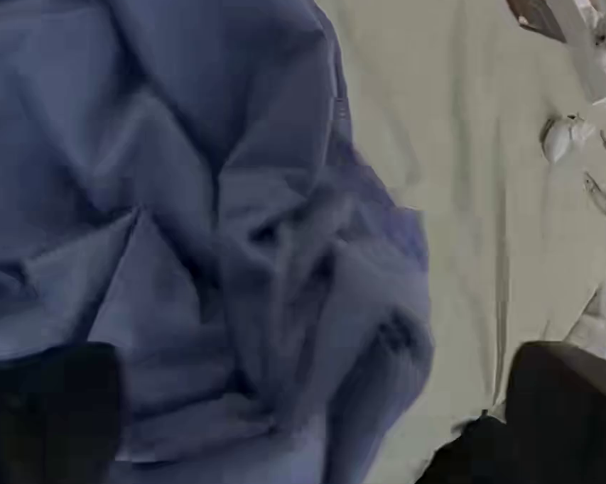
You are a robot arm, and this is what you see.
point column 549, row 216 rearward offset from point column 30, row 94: 0.291 m
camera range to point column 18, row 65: 0.138 m
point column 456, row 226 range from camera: 0.314 m
